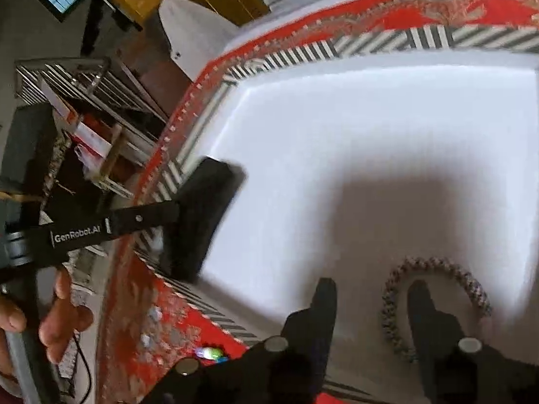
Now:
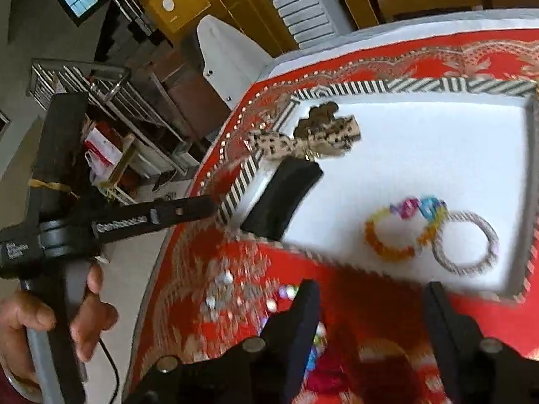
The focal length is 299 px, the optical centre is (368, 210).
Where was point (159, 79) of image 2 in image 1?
[129, 67]
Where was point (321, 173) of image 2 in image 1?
[244, 181]
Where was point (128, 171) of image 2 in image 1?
[120, 160]
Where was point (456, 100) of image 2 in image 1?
[439, 63]
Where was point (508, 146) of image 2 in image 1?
[516, 134]
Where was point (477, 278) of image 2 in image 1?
hidden
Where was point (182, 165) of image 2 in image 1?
hidden
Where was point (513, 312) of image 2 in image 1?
out of view
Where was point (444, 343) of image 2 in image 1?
on the gripper
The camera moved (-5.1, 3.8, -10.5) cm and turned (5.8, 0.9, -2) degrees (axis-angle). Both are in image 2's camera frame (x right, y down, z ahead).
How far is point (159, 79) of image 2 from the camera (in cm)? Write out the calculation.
In image 1: (129, 67)
Lens distortion: too large to triangulate
Estimated depth: about 88.5 cm
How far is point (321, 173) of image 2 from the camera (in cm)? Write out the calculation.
In image 1: (244, 181)
Lens distortion: too large to triangulate
Estimated depth: about 33.5 cm
